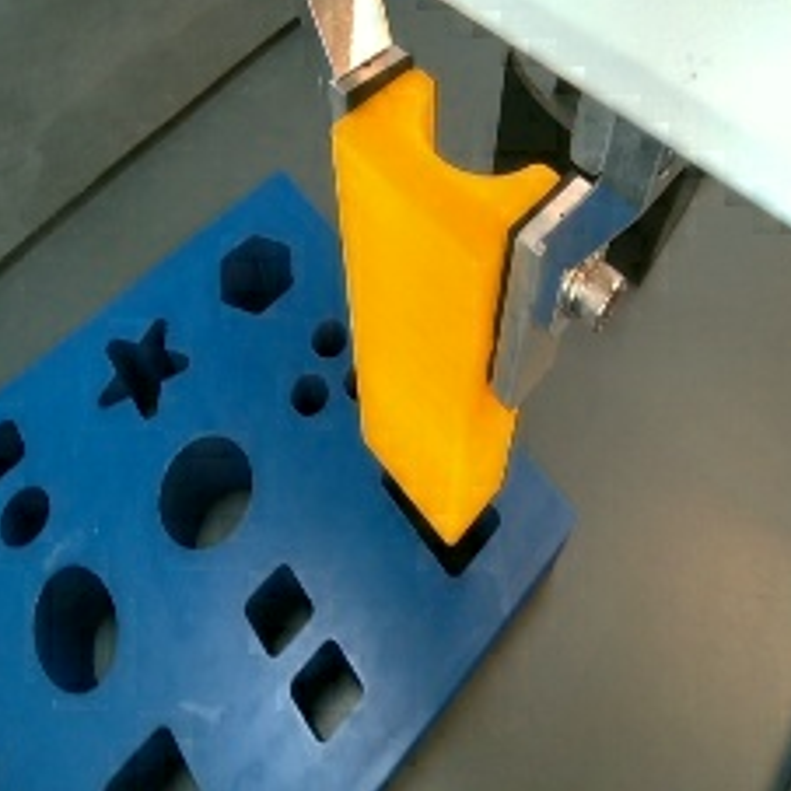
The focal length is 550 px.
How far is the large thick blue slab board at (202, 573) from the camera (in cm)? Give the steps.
Physical span: about 23.0 cm
Edge pixels: (28, 372), (382, 782)
Apparent span = sqrt((382 - 28)^2 + (782 - 372)^2) = 542 px
Distance from the camera = focal length * physical span / apparent span = 550 * 23.0 / 542 = 23.3 cm
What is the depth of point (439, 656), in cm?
22.2
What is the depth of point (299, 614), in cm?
27.3
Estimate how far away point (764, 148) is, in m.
0.066
